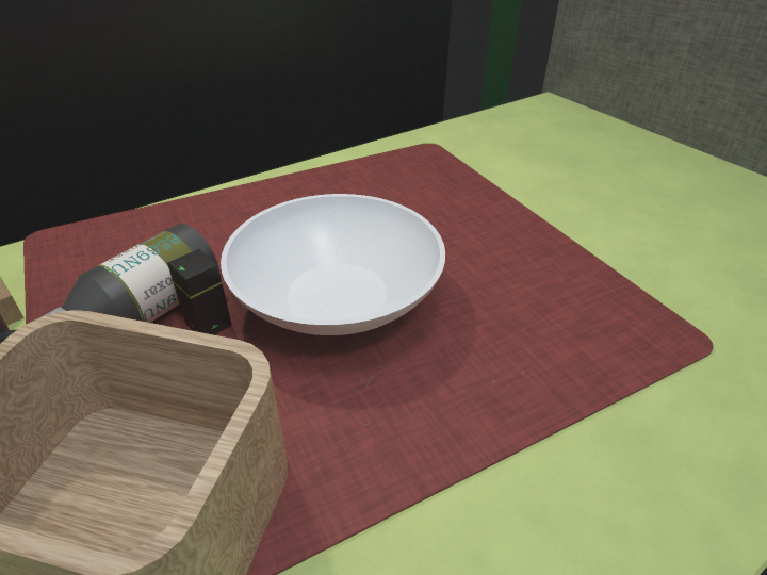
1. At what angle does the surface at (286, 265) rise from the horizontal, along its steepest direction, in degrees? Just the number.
38
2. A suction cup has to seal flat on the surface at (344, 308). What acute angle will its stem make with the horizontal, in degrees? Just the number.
90
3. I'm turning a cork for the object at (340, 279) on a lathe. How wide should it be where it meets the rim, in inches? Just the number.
6.3
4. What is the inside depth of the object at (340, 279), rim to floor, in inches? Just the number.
1.7
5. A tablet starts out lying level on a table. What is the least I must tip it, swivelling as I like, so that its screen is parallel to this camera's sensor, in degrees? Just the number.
51
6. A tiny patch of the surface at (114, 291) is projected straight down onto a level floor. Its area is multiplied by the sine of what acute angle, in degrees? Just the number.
49
